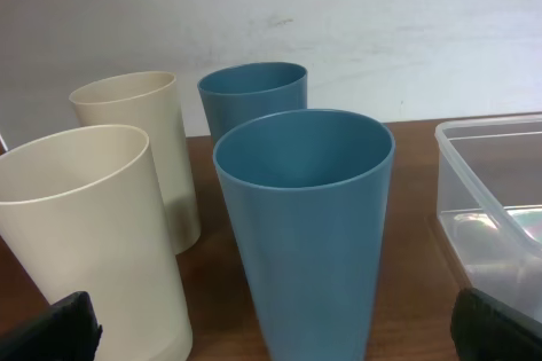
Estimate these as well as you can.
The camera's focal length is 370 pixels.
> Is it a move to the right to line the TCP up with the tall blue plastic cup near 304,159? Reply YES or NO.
YES
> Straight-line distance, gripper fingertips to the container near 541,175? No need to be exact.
roughly 37 centimeters
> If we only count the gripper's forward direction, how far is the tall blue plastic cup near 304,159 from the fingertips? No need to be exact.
roughly 15 centimeters
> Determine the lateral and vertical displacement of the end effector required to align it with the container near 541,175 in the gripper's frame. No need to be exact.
right by 26 centimeters; down by 9 centimeters
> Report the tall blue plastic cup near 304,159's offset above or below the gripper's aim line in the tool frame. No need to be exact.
down by 2 centimeters
